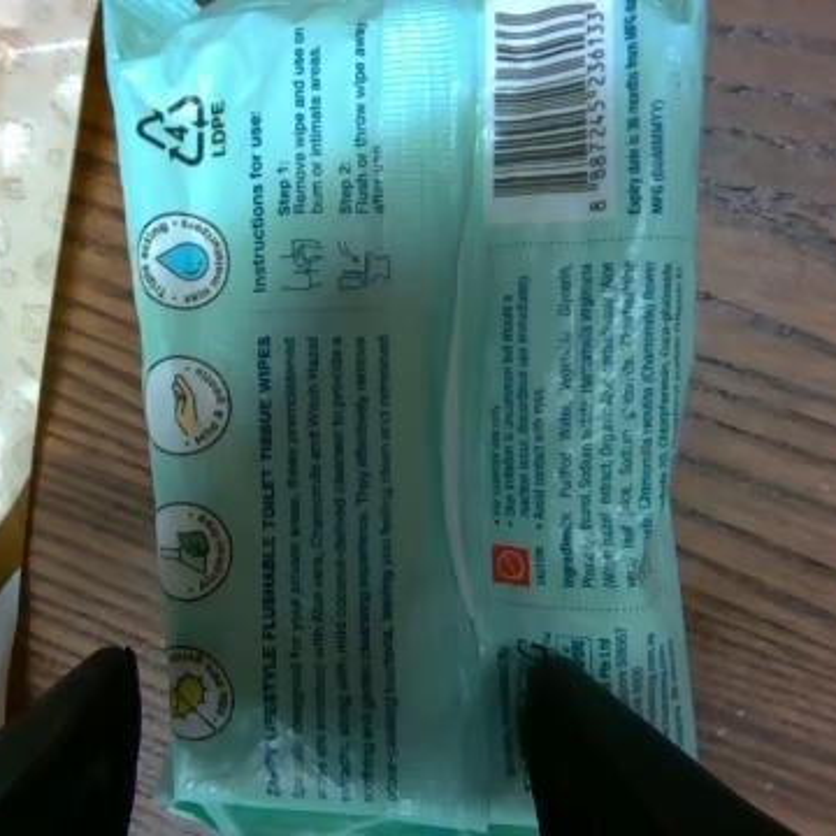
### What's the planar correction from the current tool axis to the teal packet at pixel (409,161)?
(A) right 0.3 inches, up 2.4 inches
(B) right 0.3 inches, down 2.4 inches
A

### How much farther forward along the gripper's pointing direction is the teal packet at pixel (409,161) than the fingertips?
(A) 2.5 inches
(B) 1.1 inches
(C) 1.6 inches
B

